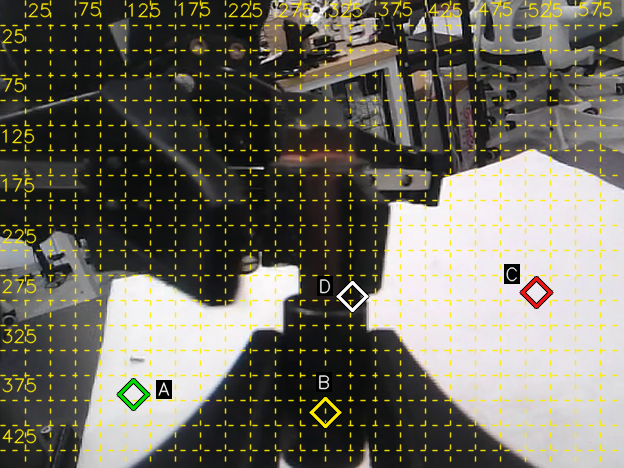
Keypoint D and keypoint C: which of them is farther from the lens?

keypoint C

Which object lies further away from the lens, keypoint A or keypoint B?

keypoint A

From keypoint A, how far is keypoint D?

0.456 metres

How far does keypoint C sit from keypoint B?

0.436 metres

